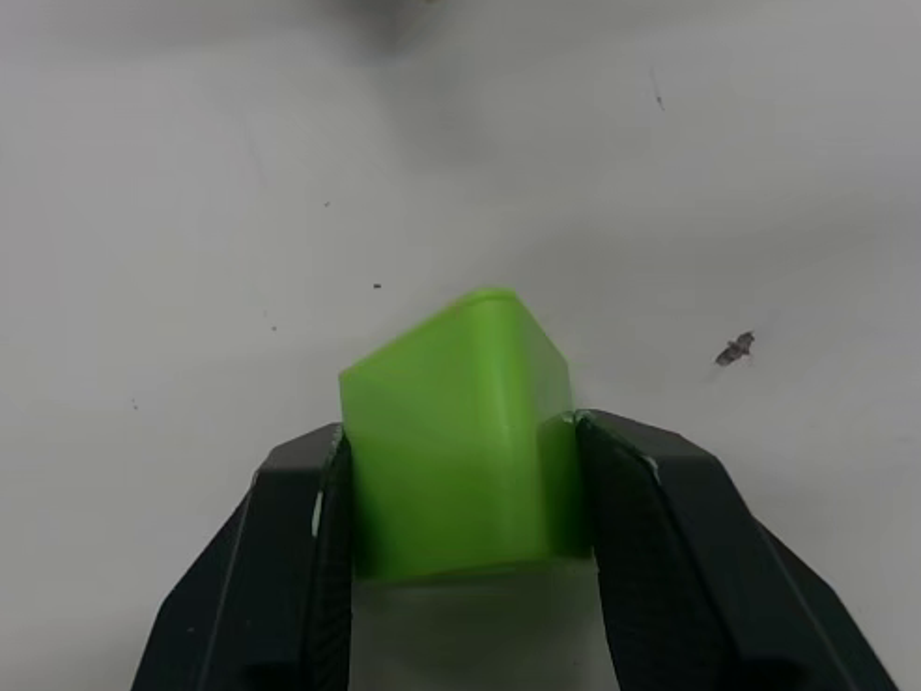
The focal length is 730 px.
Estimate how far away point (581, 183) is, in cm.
11.2
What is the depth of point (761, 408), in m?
0.101
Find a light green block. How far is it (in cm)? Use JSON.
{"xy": [456, 445], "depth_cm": 8.1}
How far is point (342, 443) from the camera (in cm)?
9.0
